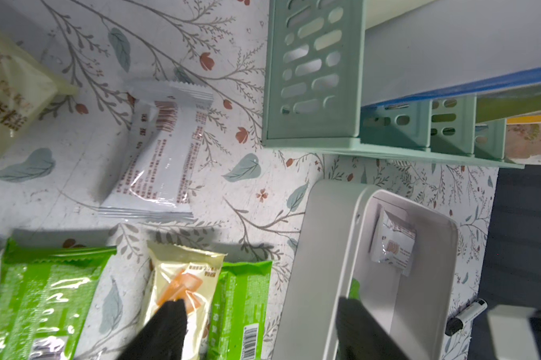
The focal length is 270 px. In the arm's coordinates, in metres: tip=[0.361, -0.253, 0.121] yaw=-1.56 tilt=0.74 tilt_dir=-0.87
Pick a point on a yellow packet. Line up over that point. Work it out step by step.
Yellow packet: at (183, 286)
Spot straight below the gripper: (171, 241)
Gap right in the picture ≈ 0.004 m
Gap up in the picture ≈ -0.025 m
Picture right, in the arm's axes = (cos(yaw), sin(yaw)) = (cos(-1.56), sin(-1.56)) = (0.011, -1.000)
Picture up, in the arm's axes = (-sin(yaw), cos(yaw)) = (1.000, 0.011)
Move = gap right × picture right + gap up × picture up = 0.004 × (0.011, -1.000) + (-0.025) × (1.000, 0.011) = (-0.025, -0.004) m
New position = tip + move = (0.361, -0.253) + (-0.025, -0.004) = (0.336, -0.257) m
Distance to move = √((-0.025)² + (-0.004)²) = 0.025 m
Lined up before moving (within 0.02 m)? 0.025 ≥ 0.02, so no
